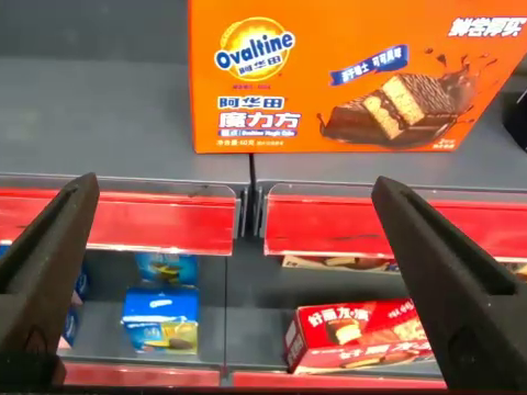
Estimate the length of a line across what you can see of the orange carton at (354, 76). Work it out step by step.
Actual span ~ 17.8 cm
Opposite edges: (191, 76), (508, 76)
Span in pixels = 508 - 191 = 317 px
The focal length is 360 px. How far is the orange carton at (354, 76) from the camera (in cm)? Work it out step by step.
Depth = focal length * actual span / span in pixels = 360 * 17.8 / 317 = 20.2 cm
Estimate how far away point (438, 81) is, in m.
0.203
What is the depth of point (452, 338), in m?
0.082
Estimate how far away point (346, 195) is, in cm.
22.4
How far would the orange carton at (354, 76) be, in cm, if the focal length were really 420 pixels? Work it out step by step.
Depth = focal length * actual span / span in pixels = 420 * 17.8 / 317 = 23.6 cm
